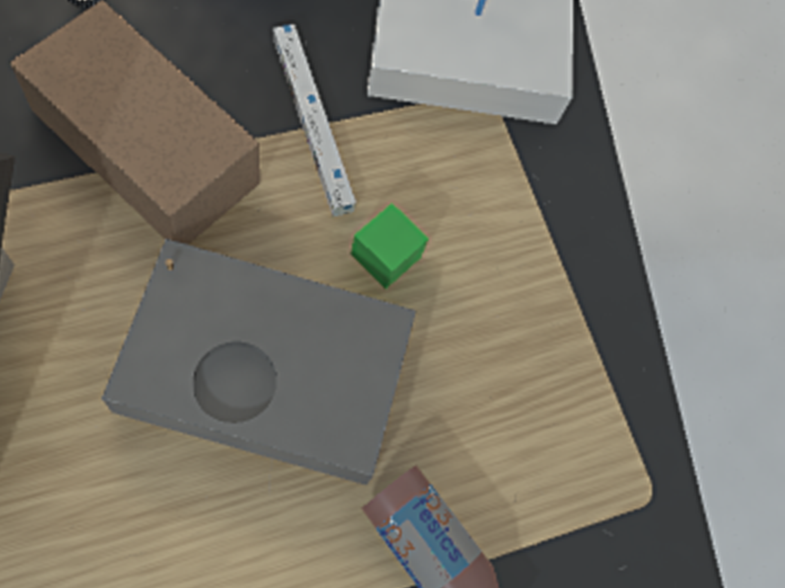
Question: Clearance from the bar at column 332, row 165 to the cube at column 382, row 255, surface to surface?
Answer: 2.3 centimeters.

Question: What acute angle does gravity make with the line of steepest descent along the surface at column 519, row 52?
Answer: 90°.

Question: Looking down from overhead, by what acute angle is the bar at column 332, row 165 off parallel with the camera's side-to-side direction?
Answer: 71°.

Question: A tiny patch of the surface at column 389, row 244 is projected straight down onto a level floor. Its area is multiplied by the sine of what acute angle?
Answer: 90°.

